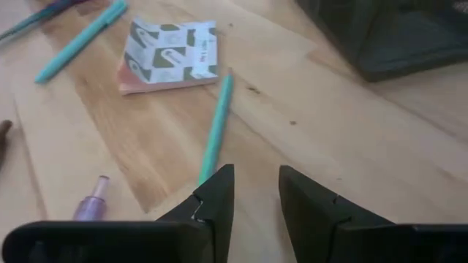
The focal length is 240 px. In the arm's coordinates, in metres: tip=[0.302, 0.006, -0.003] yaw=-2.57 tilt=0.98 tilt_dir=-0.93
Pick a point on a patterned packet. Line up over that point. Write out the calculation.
Patterned packet: pixel (170, 54)
Spot straight below the gripper: (259, 191)
Error right in the picture ≈ -0.066 m
Error up in the picture ≈ 0.117 m
Picture right, in the arm's axes = (cos(yaw), sin(yaw)) = (cos(-2.57), sin(-2.57)) = (-0.841, -0.541)
Picture up, in the arm's axes = (-sin(yaw), cos(yaw)) = (0.541, -0.841)
Move = error right × picture right + error up × picture up = -0.066 × (-0.841, -0.541) + 0.117 × (0.541, -0.841) = (0.119, -0.063) m
New position = tip + move = (0.302, 0.006) + (0.119, -0.063) = (0.421, -0.057) m
Distance to move = √(0.119² + (-0.063)²) = 0.135 m
Lined up to begin with (within 0.02 m)? 0.135 ≥ 0.02, so no
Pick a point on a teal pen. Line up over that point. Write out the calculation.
Teal pen: pixel (215, 134)
Spot straight below the gripper: (259, 191)
Error right in the picture ≈ -0.025 m
Error up in the picture ≈ 0.037 m
Picture right, in the arm's axes = (cos(yaw), sin(yaw)) = (cos(-2.57), sin(-2.57)) = (-0.841, -0.541)
Picture up, in the arm's axes = (-sin(yaw), cos(yaw)) = (0.541, -0.841)
Move = error right × picture right + error up × picture up = -0.025 × (-0.841, -0.541) + 0.037 × (0.541, -0.841) = (0.041, -0.018) m
New position = tip + move = (0.302, 0.006) + (0.041, -0.018) = (0.343, -0.012) m
Distance to move = √(0.041² + (-0.018)²) = 0.045 m
Lined up to begin with (within 0.02 m)? 0.045 ≥ 0.02, so no
